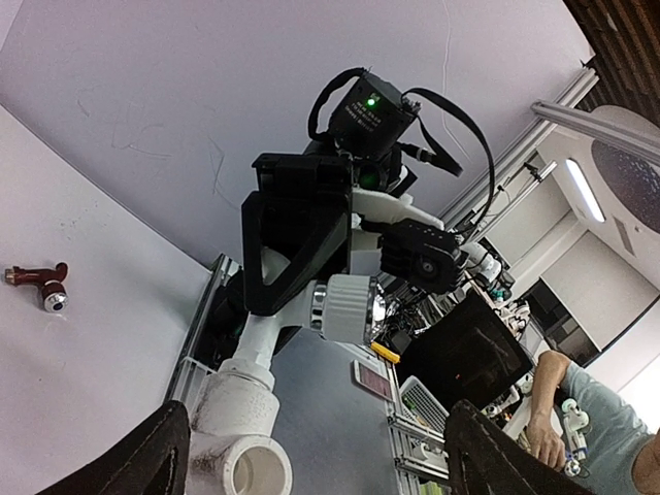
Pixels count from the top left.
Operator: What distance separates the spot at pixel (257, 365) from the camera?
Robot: 5.9 in.
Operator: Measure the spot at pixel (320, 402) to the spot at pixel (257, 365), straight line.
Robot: 22.9 in.
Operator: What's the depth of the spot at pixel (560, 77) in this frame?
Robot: 22.5 in.
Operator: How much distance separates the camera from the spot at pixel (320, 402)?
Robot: 26.2 in.
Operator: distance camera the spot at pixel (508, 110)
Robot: 24.1 in.
